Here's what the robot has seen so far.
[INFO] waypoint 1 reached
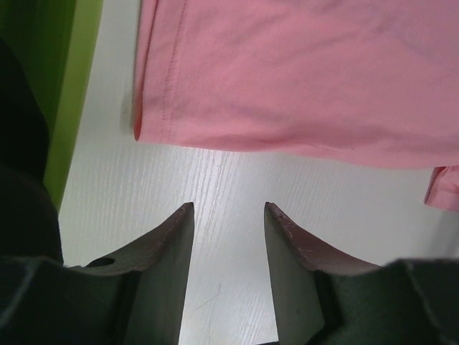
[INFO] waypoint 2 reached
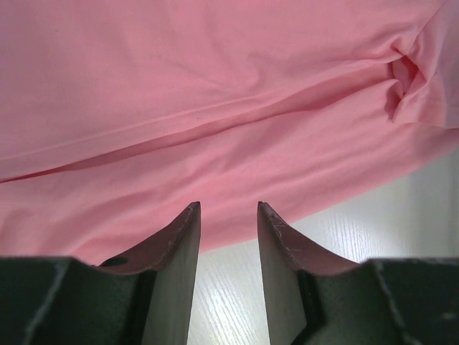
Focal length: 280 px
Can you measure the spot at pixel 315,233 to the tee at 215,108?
I get 6 inches.
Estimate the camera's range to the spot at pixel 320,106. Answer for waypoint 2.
The camera is 9 inches from the spot at pixel 320,106.
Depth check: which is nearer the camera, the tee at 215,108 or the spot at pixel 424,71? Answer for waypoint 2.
The tee at 215,108, by the look of it.
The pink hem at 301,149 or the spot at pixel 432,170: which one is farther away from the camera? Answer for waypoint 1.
The more distant is the spot at pixel 432,170.
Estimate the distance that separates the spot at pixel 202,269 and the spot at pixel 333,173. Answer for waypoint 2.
Just about 6 inches.
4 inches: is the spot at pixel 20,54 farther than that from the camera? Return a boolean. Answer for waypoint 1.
true
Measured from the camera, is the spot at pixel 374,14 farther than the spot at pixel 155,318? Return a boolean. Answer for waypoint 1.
true
